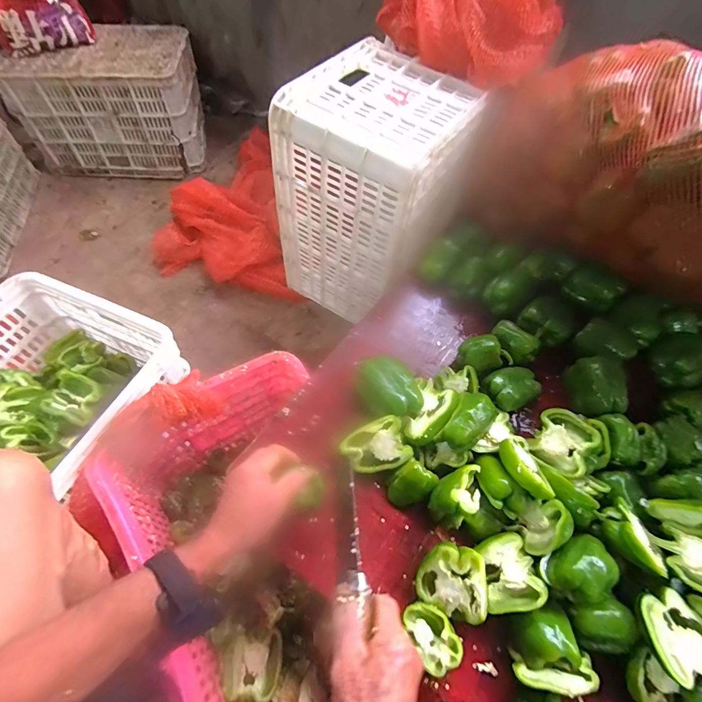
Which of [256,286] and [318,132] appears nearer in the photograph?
[318,132]

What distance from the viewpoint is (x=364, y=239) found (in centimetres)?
74.8

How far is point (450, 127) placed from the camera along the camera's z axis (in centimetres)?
64.0

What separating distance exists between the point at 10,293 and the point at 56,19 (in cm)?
94.2

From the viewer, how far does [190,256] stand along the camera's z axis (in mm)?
1092

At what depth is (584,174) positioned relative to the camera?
55.3 cm

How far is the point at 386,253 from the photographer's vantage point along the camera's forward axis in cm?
75.0

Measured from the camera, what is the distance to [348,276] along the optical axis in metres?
0.865

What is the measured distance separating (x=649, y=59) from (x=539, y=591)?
71.2 cm

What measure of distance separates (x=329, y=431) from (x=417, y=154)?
45.6 centimetres

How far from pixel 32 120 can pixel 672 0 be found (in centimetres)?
165.4

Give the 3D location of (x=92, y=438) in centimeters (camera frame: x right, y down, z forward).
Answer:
(-37.9, 12.9, 55.3)

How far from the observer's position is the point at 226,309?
102.2 centimetres

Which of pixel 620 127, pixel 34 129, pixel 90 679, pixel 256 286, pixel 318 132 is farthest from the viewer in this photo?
pixel 34 129

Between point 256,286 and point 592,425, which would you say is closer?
point 592,425

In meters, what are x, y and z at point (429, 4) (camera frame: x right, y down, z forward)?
(0.142, -0.626, 0.680)

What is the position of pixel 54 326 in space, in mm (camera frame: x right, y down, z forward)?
(-621, -51, 789)

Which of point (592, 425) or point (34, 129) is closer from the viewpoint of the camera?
point (592, 425)

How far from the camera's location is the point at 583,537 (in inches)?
18.26

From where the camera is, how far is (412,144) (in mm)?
606

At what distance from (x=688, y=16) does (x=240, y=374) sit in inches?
44.69

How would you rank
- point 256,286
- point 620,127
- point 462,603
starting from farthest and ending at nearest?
point 256,286 → point 620,127 → point 462,603

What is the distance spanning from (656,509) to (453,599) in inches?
11.51
